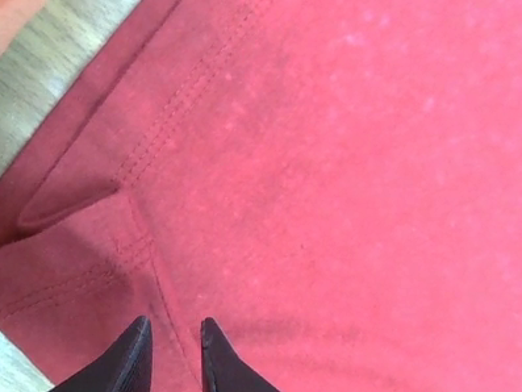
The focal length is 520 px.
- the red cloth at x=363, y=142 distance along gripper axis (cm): 8.0
